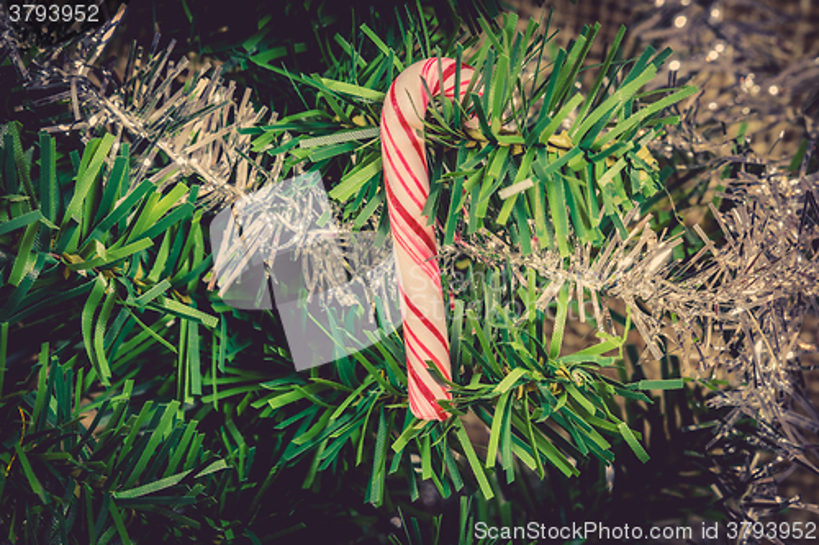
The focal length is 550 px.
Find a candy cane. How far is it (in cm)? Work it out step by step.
Location: (415, 226)
Edge pixels: (411, 66), (425, 419)
Apparent size = √((425 − 411)² + (419 − 66)²) = 353 px
Actual size ≈ 13.3 cm
Distance = focal length × actual size / apparent size = 550 × 13.3 / 353 = 20.7 cm
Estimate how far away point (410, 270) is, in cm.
21.3
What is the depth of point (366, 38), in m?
0.24
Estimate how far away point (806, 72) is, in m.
0.29
